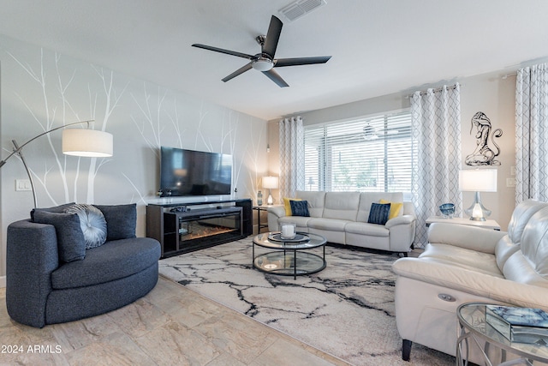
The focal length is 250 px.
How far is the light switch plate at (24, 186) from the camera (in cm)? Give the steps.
Edges: (15, 185), (31, 185)
Physical size: about 17.6 cm
Apparent size = 31 - 15 = 16 px
Depth = focal length * physical size / apparent size = 250 * 17.6 / 16 = 275.0 cm
